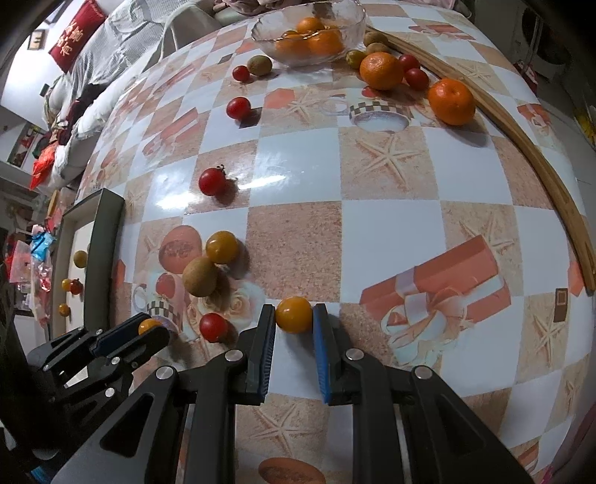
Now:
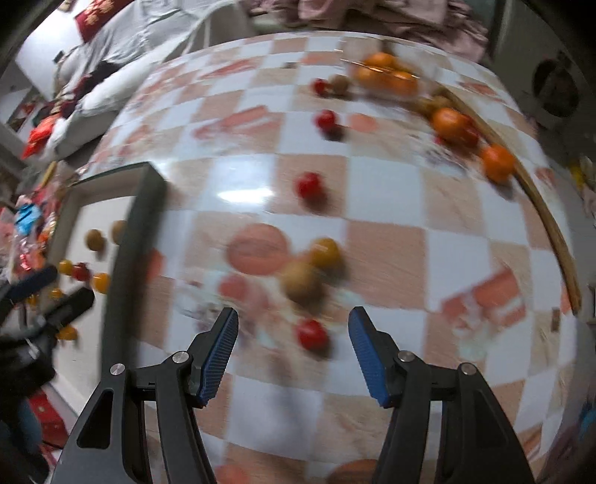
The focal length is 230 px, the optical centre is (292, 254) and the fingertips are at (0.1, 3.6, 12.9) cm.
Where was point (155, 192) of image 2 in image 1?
[118, 210]
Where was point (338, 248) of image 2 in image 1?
[237, 239]
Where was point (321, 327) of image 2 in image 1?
[225, 320]
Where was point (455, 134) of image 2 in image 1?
[389, 79]
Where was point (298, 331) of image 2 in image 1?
[201, 324]
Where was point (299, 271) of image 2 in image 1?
[188, 269]
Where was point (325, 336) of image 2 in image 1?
[228, 329]
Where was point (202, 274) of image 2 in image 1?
[147, 277]
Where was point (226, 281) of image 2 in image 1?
[161, 281]
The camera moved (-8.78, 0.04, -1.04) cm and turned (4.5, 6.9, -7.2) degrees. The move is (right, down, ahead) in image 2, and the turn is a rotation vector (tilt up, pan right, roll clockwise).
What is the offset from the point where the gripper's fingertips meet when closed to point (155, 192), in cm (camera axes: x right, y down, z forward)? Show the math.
Match in image 1: (118, 210)
Lens distortion: too large to triangulate
Estimated depth ~ 20.0 cm
Right of the camera ~ -14.1 cm
Down from the camera ~ -6.4 cm
From the fingertips = (right, down, depth) - fingertips = (-14.1, -6.4, 20.0) - (0.1, 3.6, 12.9) = (-14.2, -10.0, 7.1) cm
Is that point where the fingertips would close? no
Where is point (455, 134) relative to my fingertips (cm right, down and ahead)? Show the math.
Match in image 1: (389, 79)
Lens distortion: too large to triangulate
Estimated depth ~ 16.0 cm
Right of the camera ~ 16.0 cm
Down from the camera ~ -11.8 cm
From the fingertips = (right, down, depth) - fingertips = (16.0, -11.8, 16.0) - (0.1, 3.6, 12.9) = (15.9, -15.4, 3.1) cm
Is that point where the fingertips would close? no
